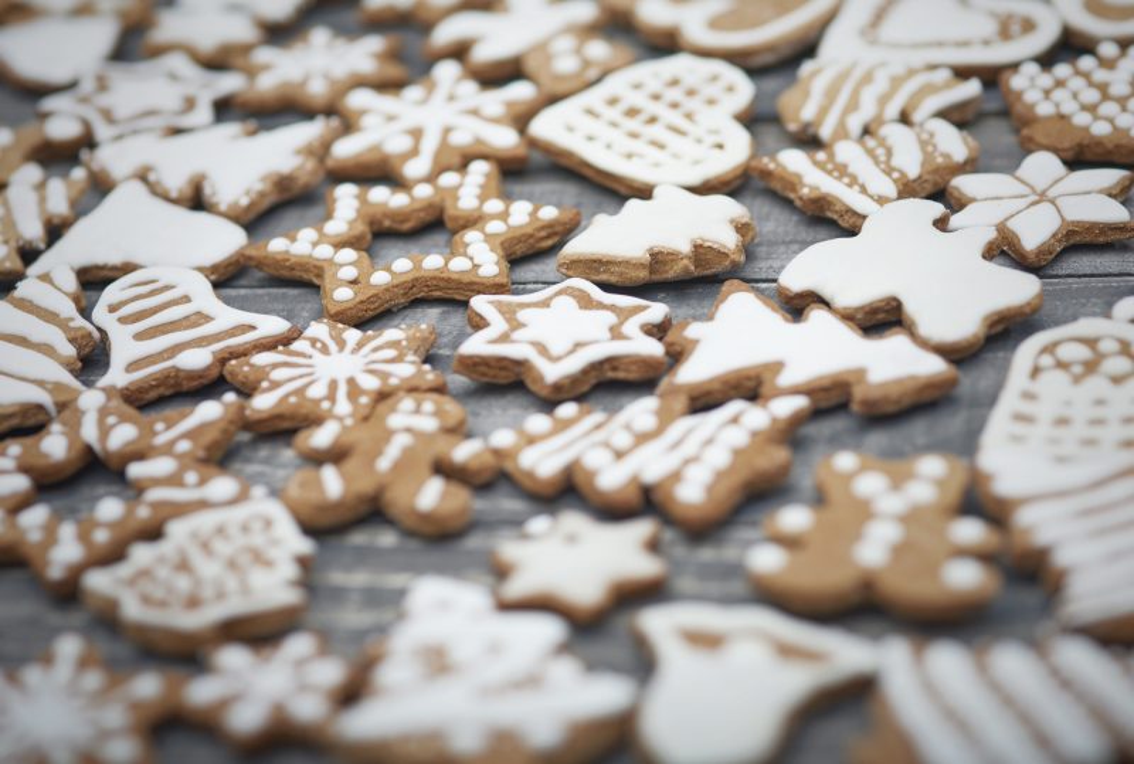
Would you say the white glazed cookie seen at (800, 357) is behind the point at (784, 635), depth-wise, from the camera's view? Yes
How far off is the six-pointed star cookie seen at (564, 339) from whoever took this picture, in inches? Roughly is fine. The six-pointed star cookie seen at (564, 339) sits about 16 inches away.
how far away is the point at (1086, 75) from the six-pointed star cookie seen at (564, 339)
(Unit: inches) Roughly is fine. Roughly 7 inches in a straight line.
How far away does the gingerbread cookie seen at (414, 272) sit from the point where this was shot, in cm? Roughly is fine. Maybe 44 centimeters.
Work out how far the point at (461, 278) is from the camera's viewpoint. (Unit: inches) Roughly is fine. Approximately 17 inches.
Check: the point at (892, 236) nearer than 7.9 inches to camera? No
